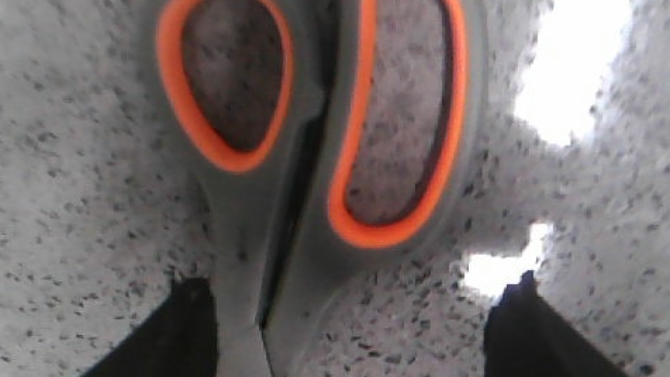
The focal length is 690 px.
Input: Figure out whether the scissors located at (x=290, y=239) lies left or right of the hand.
a) right
b) left
Output: b
Input: What's the forward offset of the scissors located at (x=290, y=239) from the fingertips along the tool axis?
a) 2.2 centimetres
b) 4.4 centimetres
Output: b
